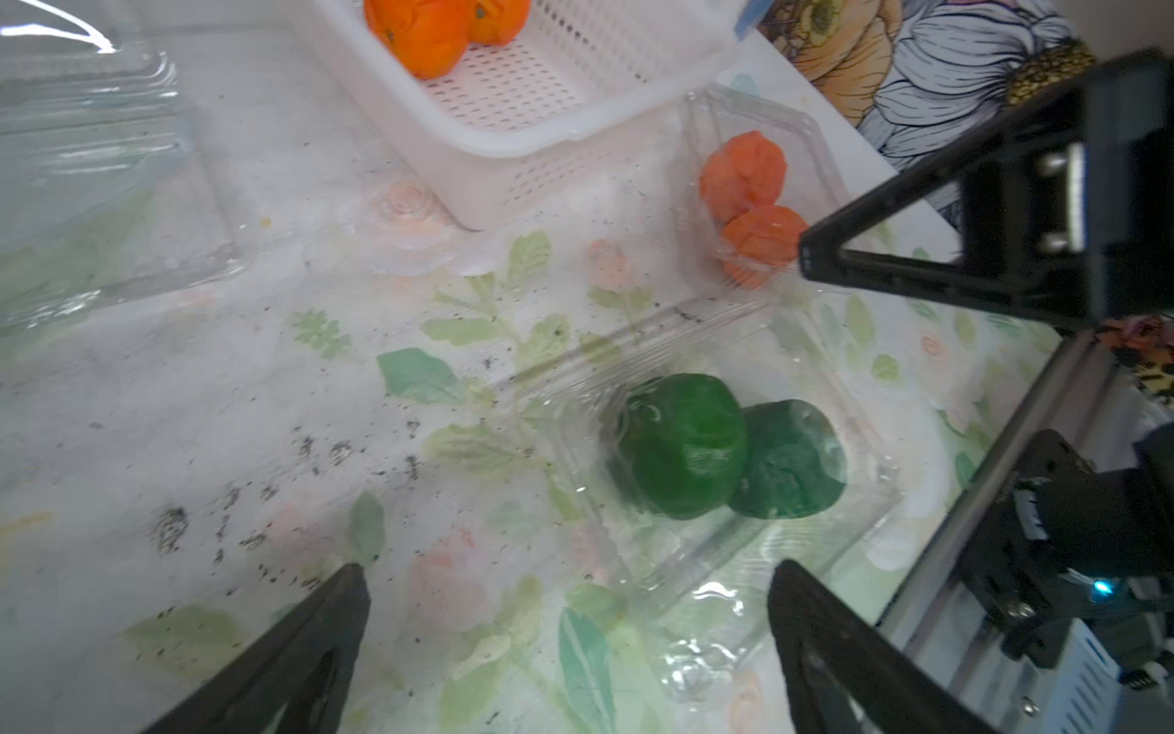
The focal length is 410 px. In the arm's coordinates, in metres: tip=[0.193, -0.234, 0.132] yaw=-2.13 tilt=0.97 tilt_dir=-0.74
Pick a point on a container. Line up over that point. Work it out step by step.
Container: at (694, 569)
Spot straight below the gripper: (510, 585)
Offset right in the picture: about 0.103 m
Offset up in the picture: about 0.007 m
Picture right, in the arm's axes = (cos(yaw), sin(yaw)) = (cos(-2.13), sin(-2.13)) = (-0.531, -0.848)
Picture up, in the arm's axes = (-sin(yaw), cos(yaw)) = (0.848, -0.531)
Move = offset right * picture right + offset up * picture up = 0.103 * (-0.531, -0.848) + 0.007 * (0.848, -0.531) = (-0.049, -0.091) m
New position = tip + move = (0.193, -0.234) + (-0.049, -0.091) = (0.144, -0.325) m
Length of the move = sqrt((-0.049)^2 + (-0.091)^2) = 0.103 m
Lined up before the move (within 0.02 m)? 0.103 >= 0.02, so no
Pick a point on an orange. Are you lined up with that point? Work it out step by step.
Orange: at (422, 29)
Spot straight below the gripper: (510, 585)
Offset right in the picture: about -0.092 m
Offset up in the picture: about 0.338 m
Picture right, in the arm's axes = (cos(yaw), sin(yaw)) = (cos(-2.13), sin(-2.13)) = (-0.531, -0.848)
Picture up, in the arm's axes = (-sin(yaw), cos(yaw)) = (0.848, -0.531)
Move = offset right * picture right + offset up * picture up = -0.092 * (-0.531, -0.848) + 0.338 * (0.848, -0.531) = (0.335, -0.101) m
New position = tip + move = (0.193, -0.234) + (0.335, -0.101) = (0.528, -0.335) m
Length of the move = sqrt(0.335^2 + (-0.101)^2) = 0.350 m
Lined up (within 0.02 m)? 0.350 >= 0.02, so no
